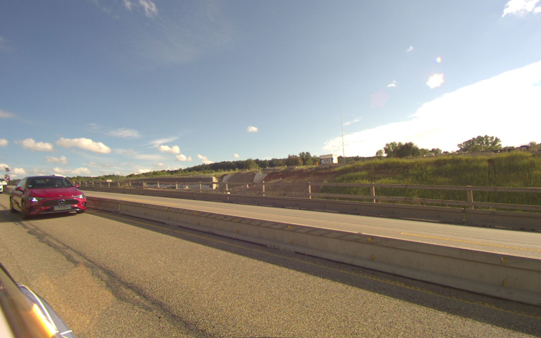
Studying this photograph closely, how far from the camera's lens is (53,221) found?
29.7 feet

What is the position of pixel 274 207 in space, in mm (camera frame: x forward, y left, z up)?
(14532, -444, -1967)

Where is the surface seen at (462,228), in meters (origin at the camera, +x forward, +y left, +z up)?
(8.27, -5.76, -1.72)

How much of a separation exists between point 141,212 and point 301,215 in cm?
565

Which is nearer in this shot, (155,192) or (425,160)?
(155,192)

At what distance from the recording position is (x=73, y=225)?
818 cm

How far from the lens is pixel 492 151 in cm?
4095

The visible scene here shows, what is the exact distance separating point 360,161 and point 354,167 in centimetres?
146

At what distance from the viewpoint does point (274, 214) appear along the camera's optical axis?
10731mm

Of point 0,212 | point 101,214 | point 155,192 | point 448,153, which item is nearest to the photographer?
point 101,214

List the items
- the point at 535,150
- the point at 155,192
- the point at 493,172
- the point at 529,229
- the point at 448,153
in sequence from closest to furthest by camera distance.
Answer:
the point at 529,229
the point at 155,192
the point at 493,172
the point at 535,150
the point at 448,153

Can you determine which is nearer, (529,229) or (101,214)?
(529,229)

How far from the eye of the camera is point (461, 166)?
40101mm

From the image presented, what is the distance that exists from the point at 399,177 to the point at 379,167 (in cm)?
649

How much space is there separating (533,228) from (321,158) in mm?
72455

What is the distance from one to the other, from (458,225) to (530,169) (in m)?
36.2

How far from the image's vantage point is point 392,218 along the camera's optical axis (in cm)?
1025

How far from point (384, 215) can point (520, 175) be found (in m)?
34.3

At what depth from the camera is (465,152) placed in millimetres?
47435

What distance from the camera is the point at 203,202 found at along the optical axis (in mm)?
17538

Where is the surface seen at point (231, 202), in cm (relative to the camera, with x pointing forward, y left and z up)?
(1687, 211, -199)

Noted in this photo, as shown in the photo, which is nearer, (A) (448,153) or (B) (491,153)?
(B) (491,153)

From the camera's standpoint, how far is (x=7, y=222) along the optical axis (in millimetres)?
9229
